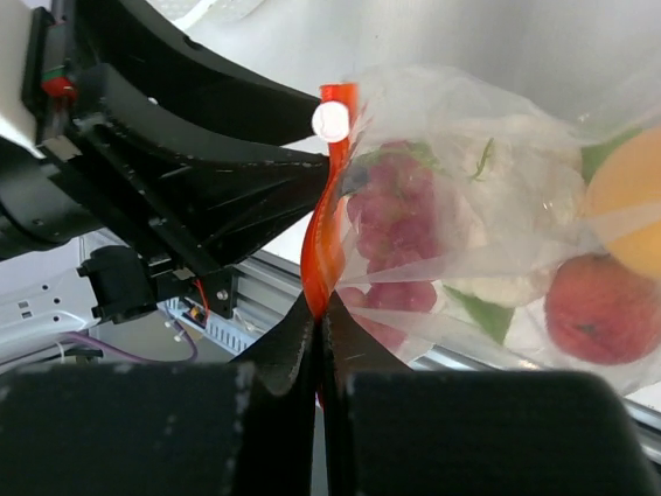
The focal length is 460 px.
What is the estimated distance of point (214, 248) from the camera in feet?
0.66

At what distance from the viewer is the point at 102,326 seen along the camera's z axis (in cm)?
79.3

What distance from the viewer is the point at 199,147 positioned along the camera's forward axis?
0.16 m

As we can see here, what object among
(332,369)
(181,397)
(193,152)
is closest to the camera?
(181,397)

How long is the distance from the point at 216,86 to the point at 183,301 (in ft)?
1.60

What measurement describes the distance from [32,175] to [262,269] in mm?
378

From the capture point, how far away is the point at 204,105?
20.7 centimetres

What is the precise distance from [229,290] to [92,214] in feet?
1.34

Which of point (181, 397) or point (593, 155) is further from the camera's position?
point (593, 155)

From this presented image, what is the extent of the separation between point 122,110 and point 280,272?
0.40 m

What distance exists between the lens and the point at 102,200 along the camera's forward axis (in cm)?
16.0

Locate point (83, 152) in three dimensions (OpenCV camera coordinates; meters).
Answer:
(-0.081, -0.032, 0.146)

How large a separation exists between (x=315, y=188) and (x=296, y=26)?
309mm

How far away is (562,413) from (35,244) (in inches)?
8.26

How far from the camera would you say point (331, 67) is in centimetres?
43.6

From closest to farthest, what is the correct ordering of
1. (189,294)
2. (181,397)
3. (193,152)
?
(181,397) → (193,152) → (189,294)

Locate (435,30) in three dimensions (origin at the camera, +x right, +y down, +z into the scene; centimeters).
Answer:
(8.5, -18.0, 37.5)

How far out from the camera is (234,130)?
0.22m

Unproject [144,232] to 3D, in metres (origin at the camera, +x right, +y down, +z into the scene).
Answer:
(-0.075, -0.007, 0.181)

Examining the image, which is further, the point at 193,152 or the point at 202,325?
the point at 202,325

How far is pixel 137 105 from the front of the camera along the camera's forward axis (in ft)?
0.47

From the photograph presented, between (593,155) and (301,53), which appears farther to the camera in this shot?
(301,53)

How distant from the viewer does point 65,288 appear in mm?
478
